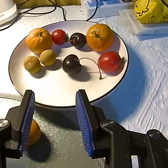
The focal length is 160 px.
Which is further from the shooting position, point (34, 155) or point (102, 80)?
point (102, 80)

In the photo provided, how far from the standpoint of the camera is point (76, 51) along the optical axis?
10.12 inches

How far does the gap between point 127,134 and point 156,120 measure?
130mm

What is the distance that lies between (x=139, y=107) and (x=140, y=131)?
33 mm

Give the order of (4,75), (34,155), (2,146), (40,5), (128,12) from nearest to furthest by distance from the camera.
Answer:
(2,146), (34,155), (4,75), (128,12), (40,5)

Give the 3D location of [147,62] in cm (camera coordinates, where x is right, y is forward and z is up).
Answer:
(10.6, 24.3, 3.1)

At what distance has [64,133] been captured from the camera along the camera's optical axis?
7.06 inches

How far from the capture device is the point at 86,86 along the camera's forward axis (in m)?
0.215

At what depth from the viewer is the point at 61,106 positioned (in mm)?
170

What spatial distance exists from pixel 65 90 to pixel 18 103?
69 millimetres

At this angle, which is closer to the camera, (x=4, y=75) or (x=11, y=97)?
(x=11, y=97)

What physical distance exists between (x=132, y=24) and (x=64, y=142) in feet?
0.790

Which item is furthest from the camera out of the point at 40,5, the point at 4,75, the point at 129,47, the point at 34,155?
the point at 40,5

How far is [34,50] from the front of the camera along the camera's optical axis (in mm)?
238

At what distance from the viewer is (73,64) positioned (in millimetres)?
211

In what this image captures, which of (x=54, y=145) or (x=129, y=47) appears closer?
(x=54, y=145)

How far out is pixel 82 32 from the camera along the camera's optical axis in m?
0.271

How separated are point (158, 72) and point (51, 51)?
172mm

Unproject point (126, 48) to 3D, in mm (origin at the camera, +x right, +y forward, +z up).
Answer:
(64, 221, 49)

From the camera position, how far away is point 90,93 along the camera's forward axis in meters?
0.203

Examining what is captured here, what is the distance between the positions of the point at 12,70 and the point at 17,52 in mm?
40

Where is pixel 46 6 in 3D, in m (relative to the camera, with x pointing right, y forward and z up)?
(-0.098, 0.381, 0.211)

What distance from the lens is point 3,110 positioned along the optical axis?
0.646ft
